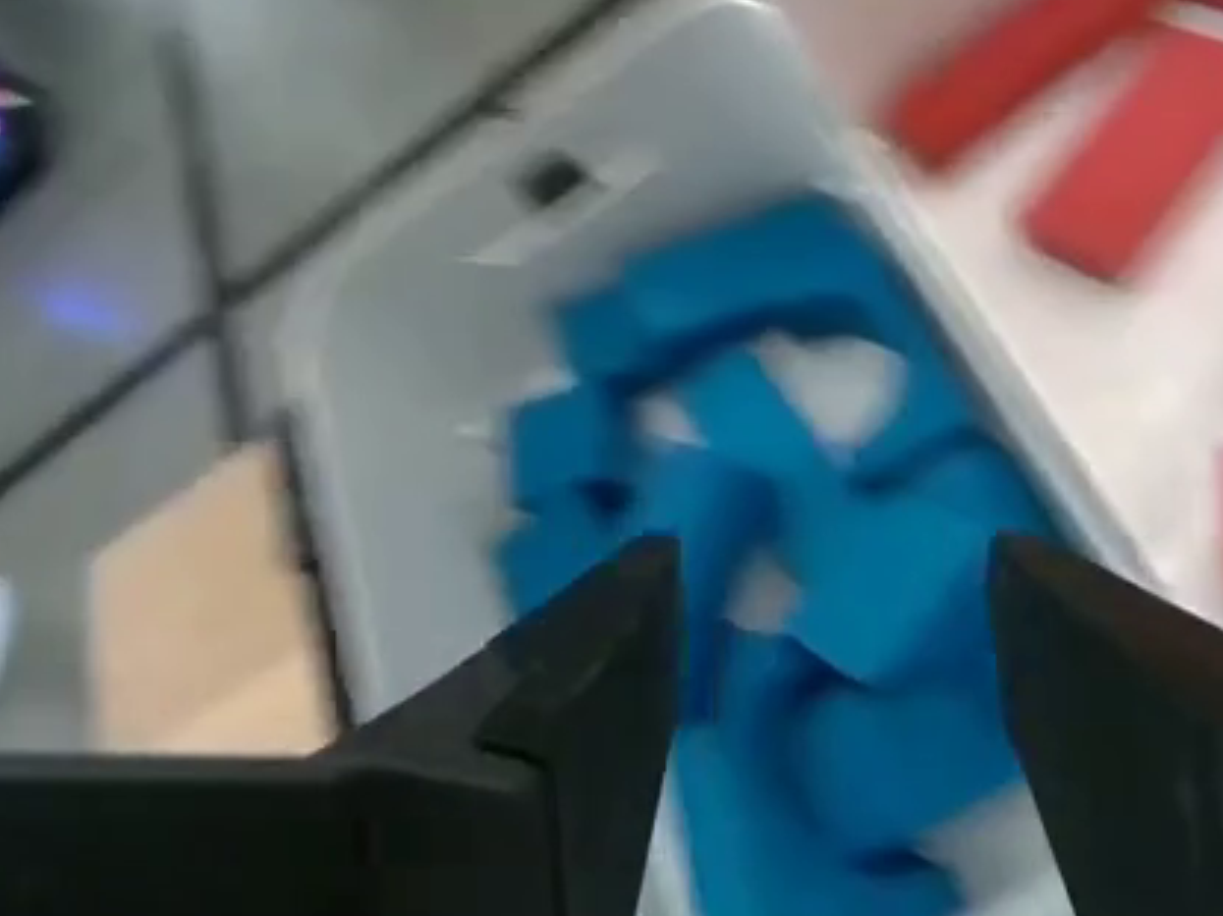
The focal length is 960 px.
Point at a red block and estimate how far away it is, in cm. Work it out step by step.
Position in the image: (1180, 110)
Edge pixels: (1104, 117), (1188, 182)
Span in pixels = sqrt((1188 - 1104)^2 + (182 - 117)^2) = 106 px
True span: about 2.6 cm
Distance from the camera = focal length * true span / span in pixels = 960 * 2.6 / 106 = 23.5 cm
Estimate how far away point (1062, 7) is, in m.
0.249
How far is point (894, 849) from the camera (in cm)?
19.5
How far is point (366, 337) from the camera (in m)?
0.247
